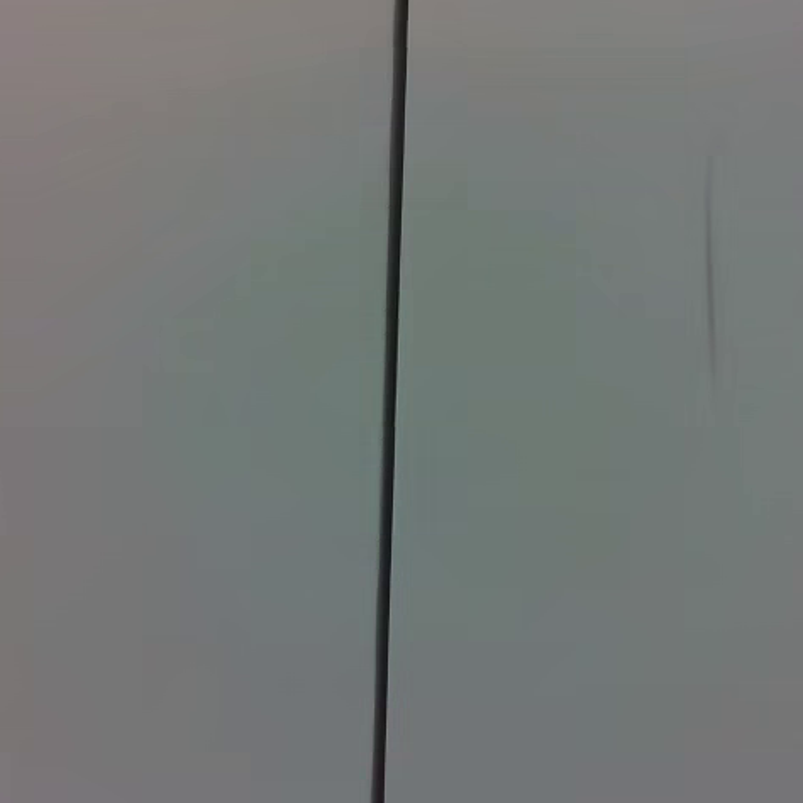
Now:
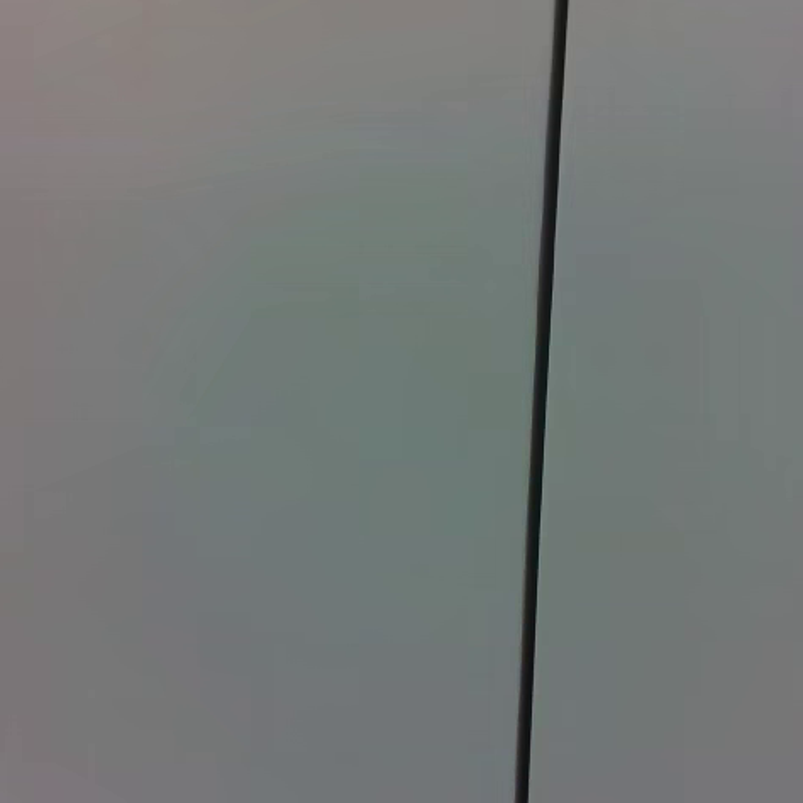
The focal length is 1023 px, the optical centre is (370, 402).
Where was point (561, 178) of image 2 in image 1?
[406, 74]
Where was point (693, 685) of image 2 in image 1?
[536, 557]
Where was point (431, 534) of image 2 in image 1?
[289, 427]
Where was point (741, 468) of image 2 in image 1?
[578, 351]
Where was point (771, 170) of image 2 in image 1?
[604, 62]
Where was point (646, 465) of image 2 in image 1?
[490, 351]
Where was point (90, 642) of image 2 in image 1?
out of view
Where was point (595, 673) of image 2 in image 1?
[446, 551]
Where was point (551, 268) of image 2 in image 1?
[398, 163]
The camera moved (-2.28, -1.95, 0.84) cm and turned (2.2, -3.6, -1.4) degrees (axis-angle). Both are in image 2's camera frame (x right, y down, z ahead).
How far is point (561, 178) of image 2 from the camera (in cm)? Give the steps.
In image 1: (406, 74)
Lens distortion: small
Corrected for the turn = (406, 74) rotated by (-2.2, 3.6, 1.4) degrees = (477, 117)
Disparity in x = 477 - 561 = -84 px
Pixels from centre = 477 - 370 = 107 px
Depth = (focal length * move right - pixels from centre * move ahead) / disparity = (1023 * (-2.28) - 107 * 0.84) / (-84) = (-2332.44 - 89.88) / (-84) = -2422.32 / (-84) = 28.8 cm
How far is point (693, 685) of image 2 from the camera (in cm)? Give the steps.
In image 1: (536, 557)
Lens distortion: small
Corrected for the turn = (536, 557) rotated by (-2.2, 3.6, 1.4) degrees = (600, 604)
Disparity in x = 600 - 693 = -93 px
Pixels from centre = 600 - 370 = 230 px
Depth = (focal length * move right - pixels from centre * move ahead) / disparity = (1023 * (-2.28) - 230 * 0.84) / (-93) = (-2332.44 - 193.2) / (-93) = -2525.64 / (-93) = 27.2 cm
